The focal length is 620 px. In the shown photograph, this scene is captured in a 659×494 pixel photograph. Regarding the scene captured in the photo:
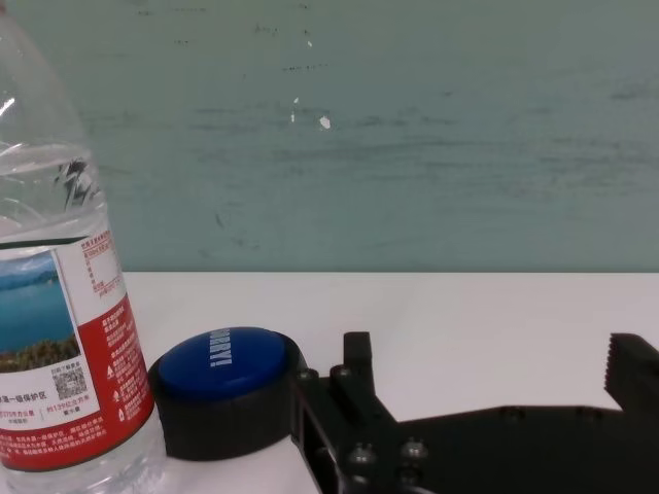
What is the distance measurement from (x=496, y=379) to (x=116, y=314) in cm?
20.2

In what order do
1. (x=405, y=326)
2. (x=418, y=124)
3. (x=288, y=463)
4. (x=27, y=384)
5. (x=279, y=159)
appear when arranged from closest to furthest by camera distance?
(x=27, y=384) → (x=288, y=463) → (x=405, y=326) → (x=418, y=124) → (x=279, y=159)

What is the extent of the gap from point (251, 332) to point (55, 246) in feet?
0.450

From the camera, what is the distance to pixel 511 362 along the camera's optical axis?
355 millimetres

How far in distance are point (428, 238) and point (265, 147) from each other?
5.95 inches

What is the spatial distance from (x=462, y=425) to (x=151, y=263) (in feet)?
1.648

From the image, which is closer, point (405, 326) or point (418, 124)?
point (405, 326)

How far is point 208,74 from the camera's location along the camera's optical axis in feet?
1.633

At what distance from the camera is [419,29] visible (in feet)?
1.453

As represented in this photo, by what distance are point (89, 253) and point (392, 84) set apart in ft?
0.964

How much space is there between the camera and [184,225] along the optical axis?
1.811 feet

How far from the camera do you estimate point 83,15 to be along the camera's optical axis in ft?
1.670

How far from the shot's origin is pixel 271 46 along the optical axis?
47.6 cm

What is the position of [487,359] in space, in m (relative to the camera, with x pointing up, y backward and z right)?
(-0.060, -0.361, 0.086)

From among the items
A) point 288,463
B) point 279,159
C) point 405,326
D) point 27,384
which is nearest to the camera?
point 27,384

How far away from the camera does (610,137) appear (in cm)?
43.3

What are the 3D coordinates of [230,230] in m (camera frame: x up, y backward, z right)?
(0.022, -0.541, -0.094)

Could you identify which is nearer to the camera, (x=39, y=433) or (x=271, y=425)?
(x=39, y=433)

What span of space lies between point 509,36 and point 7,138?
333 millimetres

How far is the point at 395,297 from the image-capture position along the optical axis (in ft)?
1.504

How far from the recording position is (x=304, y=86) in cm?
48.0

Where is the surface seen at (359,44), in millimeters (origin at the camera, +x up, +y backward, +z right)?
(154, -458, 15)
